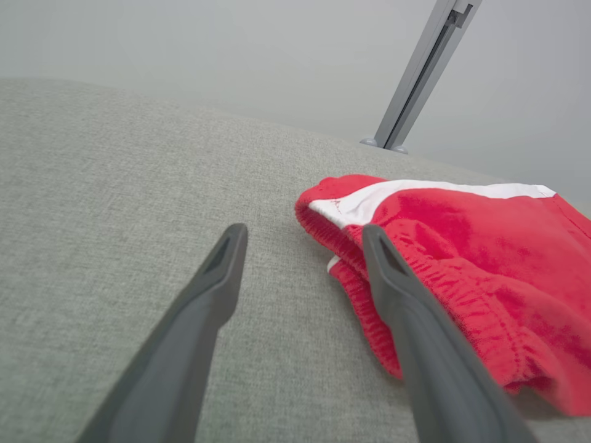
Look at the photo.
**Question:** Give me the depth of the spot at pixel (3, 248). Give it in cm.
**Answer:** Approx. 14.2 cm.

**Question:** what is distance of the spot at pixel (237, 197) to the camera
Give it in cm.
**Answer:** Approx. 19.9 cm.

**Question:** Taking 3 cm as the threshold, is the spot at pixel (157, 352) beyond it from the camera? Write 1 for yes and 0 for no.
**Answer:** 1

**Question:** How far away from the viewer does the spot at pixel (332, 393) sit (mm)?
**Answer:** Approx. 125 mm.

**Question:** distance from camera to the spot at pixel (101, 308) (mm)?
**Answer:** Approx. 131 mm.

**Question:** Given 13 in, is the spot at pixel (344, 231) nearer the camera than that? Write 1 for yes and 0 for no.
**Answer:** 1

